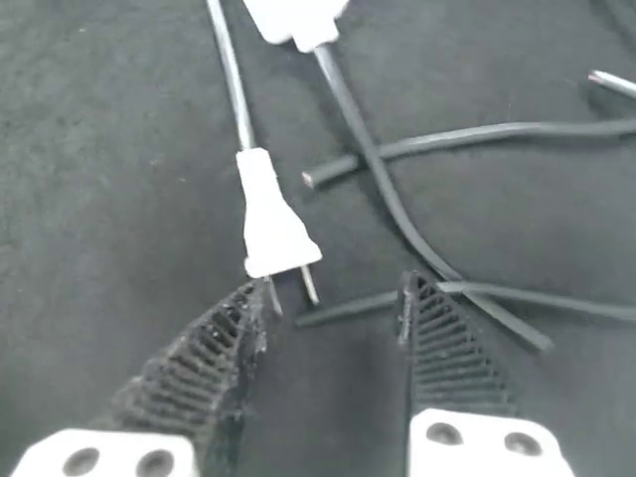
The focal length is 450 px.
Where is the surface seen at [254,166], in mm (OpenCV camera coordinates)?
(-19, -21, 146)

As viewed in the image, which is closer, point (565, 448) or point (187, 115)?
point (187, 115)

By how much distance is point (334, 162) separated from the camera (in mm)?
152

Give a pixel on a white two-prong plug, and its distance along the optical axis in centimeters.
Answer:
(269, 224), 14.5 centimeters

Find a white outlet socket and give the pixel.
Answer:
[293, 15]

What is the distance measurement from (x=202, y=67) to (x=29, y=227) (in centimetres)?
7.9

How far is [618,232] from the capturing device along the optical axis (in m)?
0.17

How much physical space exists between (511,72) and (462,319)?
0.10 m

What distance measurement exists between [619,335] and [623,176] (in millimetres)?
59

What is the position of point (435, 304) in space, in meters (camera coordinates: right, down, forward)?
(0.031, 0.018, 0.112)

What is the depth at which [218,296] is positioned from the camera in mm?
158

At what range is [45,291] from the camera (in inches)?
6.09

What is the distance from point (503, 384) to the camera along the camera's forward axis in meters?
0.09

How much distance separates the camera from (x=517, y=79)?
15.7cm

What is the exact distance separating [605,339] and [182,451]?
0.533 ft

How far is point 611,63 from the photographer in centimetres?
15.8

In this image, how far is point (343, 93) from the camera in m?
0.15
